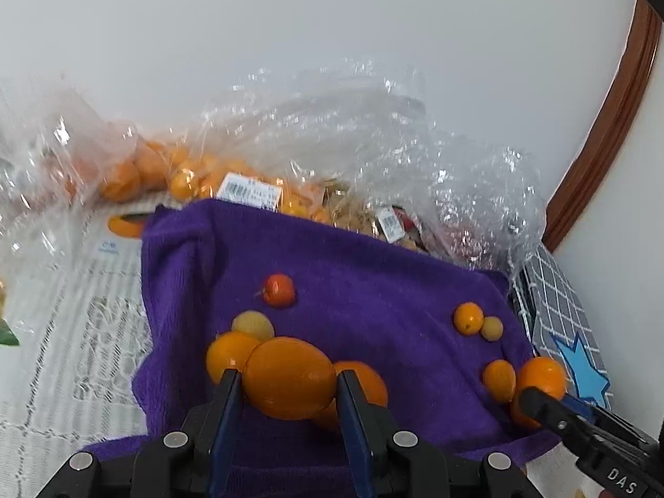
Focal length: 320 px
Q: If depth keying removed only the more distant of the large orange located at <284, 363> and the yellowish fruit located at <253, 325>, would the yellowish fruit located at <253, 325> stay in the picture?
A: No.
Q: Judging sizes from this photo as if everything were the same distance away, would you overestimate or underestimate the size of the yellowish fruit located at <253, 325> relative to the large orange located at <284, 363>?
A: Underestimate.
